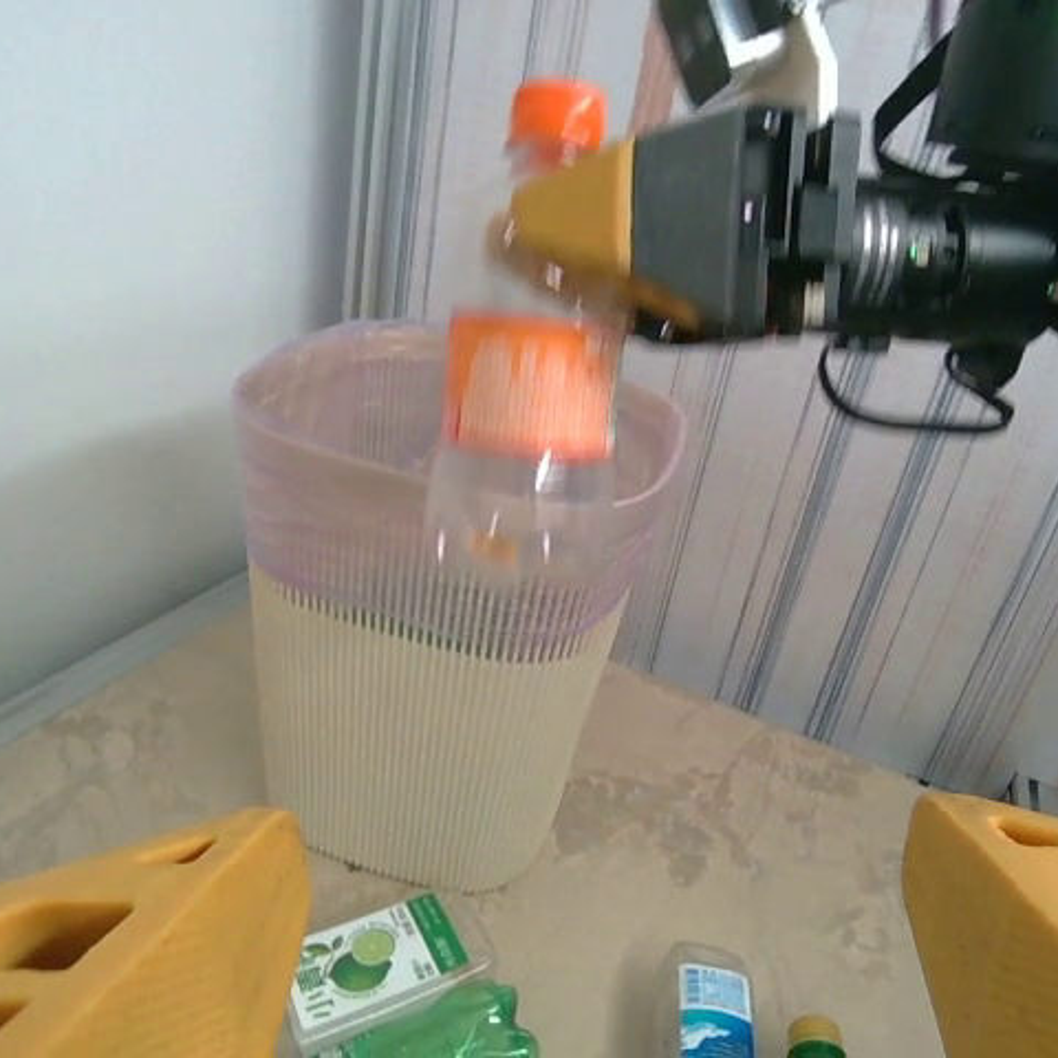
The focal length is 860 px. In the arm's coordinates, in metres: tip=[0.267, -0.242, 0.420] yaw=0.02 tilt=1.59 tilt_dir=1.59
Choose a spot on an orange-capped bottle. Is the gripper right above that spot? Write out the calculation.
Orange-capped bottle: at (523, 419)
Where the gripper would land: below the image
Offset right in the image ≈ -0.019 m
Offset up in the image ≈ 0.187 m
Image right, in the arm's axes = (cos(yaw), sin(yaw)) = (cos(0.02), sin(0.02)) = (1.000, 0.020)
Image up, in the arm's axes = (-sin(yaw), cos(yaw)) = (-0.020, 1.000)
Move = offset right × image right + offset up × image up = -0.019 × (1.000, 0.020) + 0.187 × (-0.020, 1.000) = (-0.023, 0.187) m
New position = tip + move = (0.267, -0.242) + (-0.023, 0.187) = (0.244, -0.055) m
Length of the move = √((-0.023)² + 0.187²) = 0.188 m
Lined up (within 0.02 m)? 0.188 ≥ 0.02, so no
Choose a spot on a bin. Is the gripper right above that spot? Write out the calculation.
Bin: at (435, 728)
Where the gripper would land: below the image
Offset right in the image ≈ -0.049 m
Offset up in the image ≈ 0.329 m
Image right, in the arm's axes = (cos(yaw), sin(yaw)) = (cos(0.02), sin(0.02)) = (1.000, 0.020)
Image up, in the arm's axes = (-sin(yaw), cos(yaw)) = (-0.020, 1.000)
Move = offset right × image right + offset up × image up = -0.049 × (1.000, 0.020) + 0.329 × (-0.020, 1.000) = (-0.056, 0.328) m
New position = tip + move = (0.267, -0.242) + (-0.056, 0.328) = (0.211, 0.086) m
Length of the move = √((-0.056)² + 0.328²) = 0.333 m
Lined up (within 0.02 m)? 0.333 ≥ 0.02, so no
